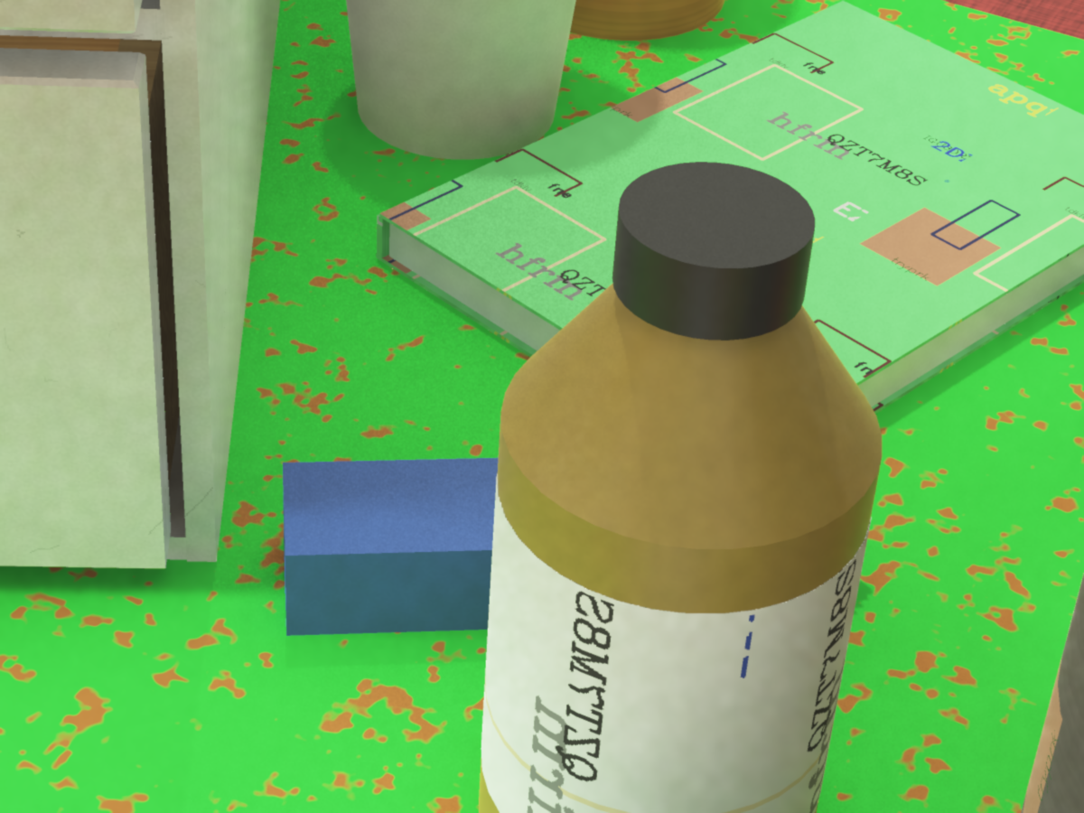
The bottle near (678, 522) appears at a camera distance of 35.2 centimetres.
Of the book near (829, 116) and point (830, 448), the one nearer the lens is point (830, 448).
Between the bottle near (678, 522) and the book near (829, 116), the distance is 28.7 centimetres.
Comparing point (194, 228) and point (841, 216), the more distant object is point (841, 216).
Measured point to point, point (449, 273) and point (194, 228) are 13.4 centimetres apart.
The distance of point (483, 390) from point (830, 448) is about 18.4 centimetres.
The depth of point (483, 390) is 53.5 centimetres.
